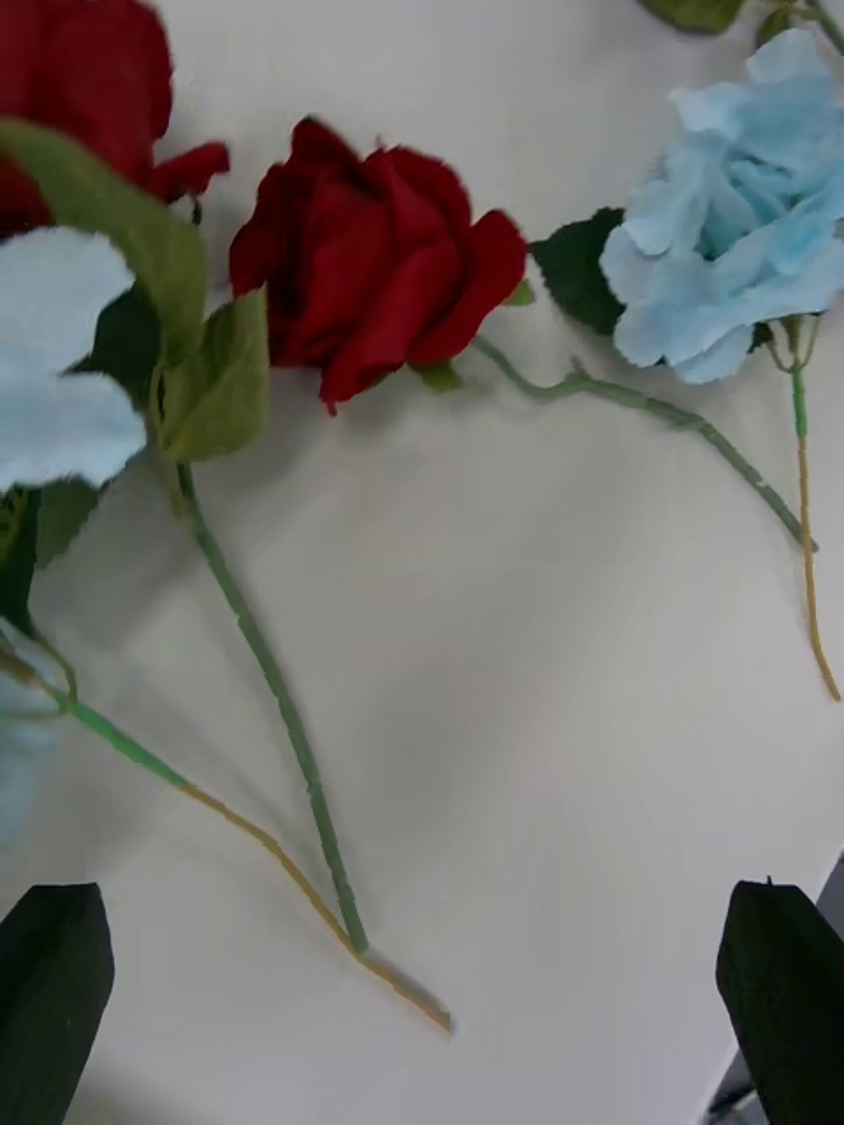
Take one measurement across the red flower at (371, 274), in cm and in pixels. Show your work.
Real size ~ 8.3 cm
Opposite edges: (262, 181), (462, 351)
Size in pixels = sqrt((462 - 262)**2 + (351 - 181)**2) = 262 px
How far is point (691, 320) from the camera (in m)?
0.257
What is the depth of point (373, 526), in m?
0.258
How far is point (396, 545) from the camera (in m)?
0.261
